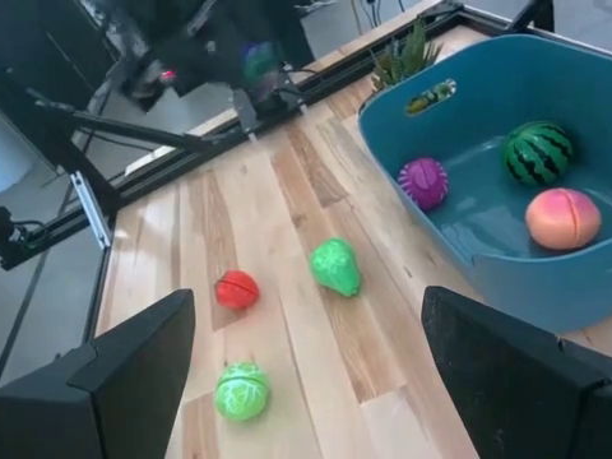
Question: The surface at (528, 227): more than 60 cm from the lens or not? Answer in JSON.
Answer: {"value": false}

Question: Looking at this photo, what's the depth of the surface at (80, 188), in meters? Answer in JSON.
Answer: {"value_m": 0.711}

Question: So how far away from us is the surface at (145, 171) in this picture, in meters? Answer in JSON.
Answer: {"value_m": 0.810}

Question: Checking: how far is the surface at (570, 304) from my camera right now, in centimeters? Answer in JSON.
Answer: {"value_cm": 28.9}

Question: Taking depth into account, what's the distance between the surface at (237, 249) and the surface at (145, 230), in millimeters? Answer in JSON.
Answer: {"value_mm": 226}

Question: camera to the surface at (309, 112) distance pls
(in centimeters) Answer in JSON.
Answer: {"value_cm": 73.8}

